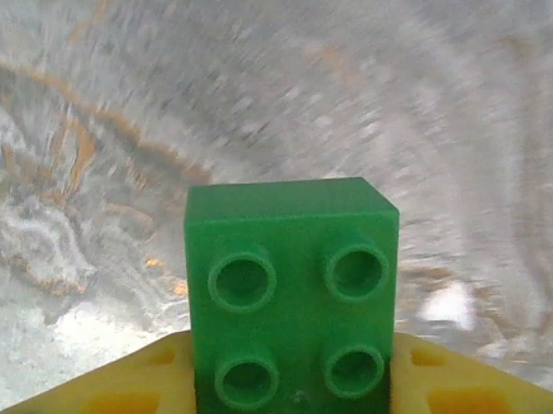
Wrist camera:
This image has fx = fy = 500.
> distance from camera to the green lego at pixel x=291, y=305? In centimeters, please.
From the lens, the green lego at pixel x=291, y=305 is about 7.1 centimeters away.
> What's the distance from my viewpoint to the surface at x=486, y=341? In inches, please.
Seen from the camera, the surface at x=486, y=341 lies at a depth of 7.3 inches.
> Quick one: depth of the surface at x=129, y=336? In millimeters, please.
The z-distance from the camera to the surface at x=129, y=336 is 162 millimeters.
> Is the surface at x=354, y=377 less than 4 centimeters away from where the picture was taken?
No.
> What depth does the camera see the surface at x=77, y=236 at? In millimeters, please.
The surface at x=77, y=236 has a depth from the camera of 151 millimeters.
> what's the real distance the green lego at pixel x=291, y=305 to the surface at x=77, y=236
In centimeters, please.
Going straight from the green lego at pixel x=291, y=305 to the surface at x=77, y=236 covers 10.1 centimeters.
